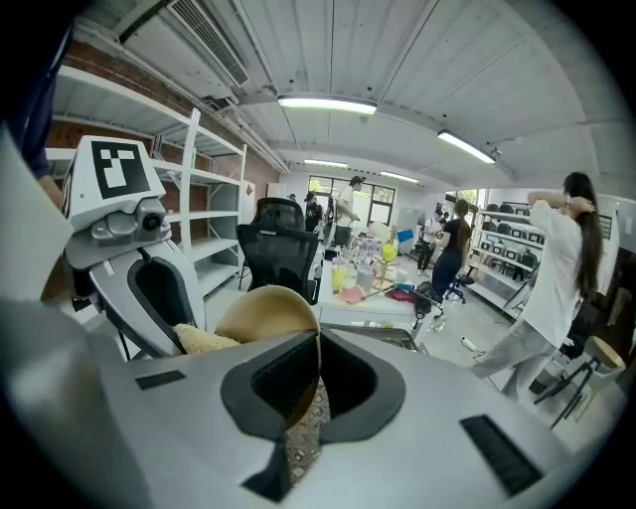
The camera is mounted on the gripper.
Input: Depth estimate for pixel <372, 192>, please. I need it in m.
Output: About 4.187 metres.
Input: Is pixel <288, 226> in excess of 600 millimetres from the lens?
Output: Yes.
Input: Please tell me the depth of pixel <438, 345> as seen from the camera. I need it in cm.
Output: About 116.1 centimetres.
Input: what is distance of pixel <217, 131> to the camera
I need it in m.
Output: About 1.639 metres.
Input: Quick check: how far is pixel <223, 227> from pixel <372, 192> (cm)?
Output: About 400.3 centimetres.
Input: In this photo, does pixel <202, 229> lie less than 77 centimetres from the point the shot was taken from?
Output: No.
